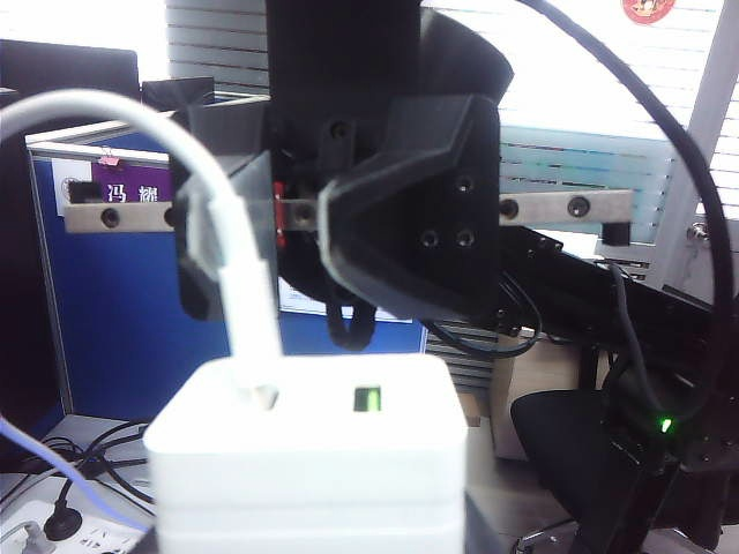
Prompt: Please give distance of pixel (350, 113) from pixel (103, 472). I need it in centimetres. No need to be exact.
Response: 77cm

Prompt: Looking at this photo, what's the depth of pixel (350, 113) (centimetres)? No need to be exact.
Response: 17cm

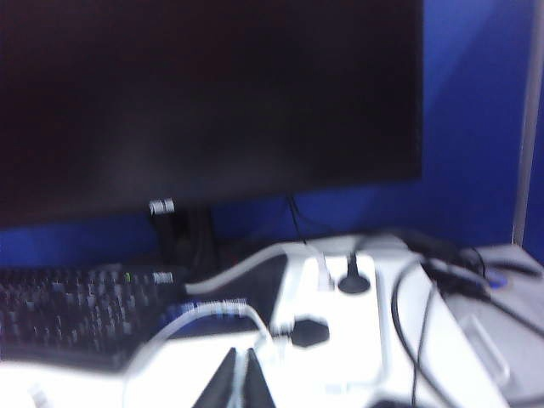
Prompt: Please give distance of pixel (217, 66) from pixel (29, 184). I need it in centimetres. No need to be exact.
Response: 27cm

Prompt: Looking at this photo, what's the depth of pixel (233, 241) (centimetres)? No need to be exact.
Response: 63cm

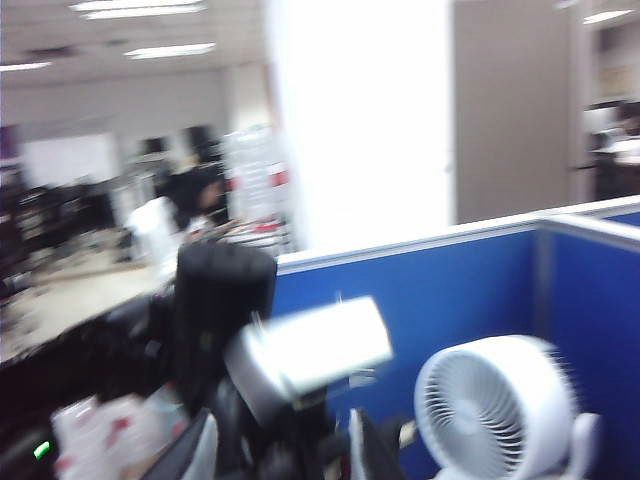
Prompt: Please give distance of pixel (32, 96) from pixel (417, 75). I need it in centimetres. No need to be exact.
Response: 449cm

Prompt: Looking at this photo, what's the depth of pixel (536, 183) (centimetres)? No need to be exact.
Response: 173cm

